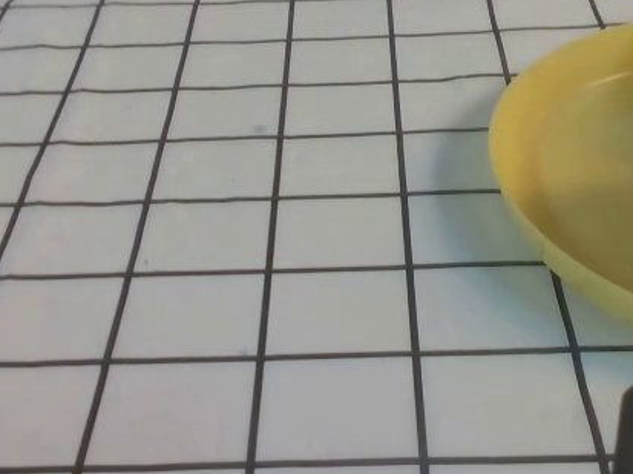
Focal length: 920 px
(1) Of the two, the surface at <362, 467> and the yellow plate at <586, 172>, which one is farther back?
Solution: The yellow plate at <586, 172>.
(2) Of the two, the surface at <314, 63> and the surface at <258, 298>, which one is farther back?
Solution: The surface at <314, 63>.
(3) Of the two, the surface at <463, 178> and the surface at <567, 32>, which one is farther back?
Solution: The surface at <567, 32>.
(4) how far away is the surface at <104, 405> from the camera in this shot
In millimeters, please.
Solution: ~271 millimeters.
(5) How much distance lies between the surface at <314, 63> and the yellow plate at <586, 172>, point to point? In millimeters, please.
Solution: ~136 millimeters.
(6) Estimate how far from the lens the surface at <445, 335> is. In millimeters, please.
Solution: ~282 millimeters.
(7) How far is it from the surface at <445, 335> over to the surface at <567, 32>? In millimeters, please.
Solution: ~195 millimeters.
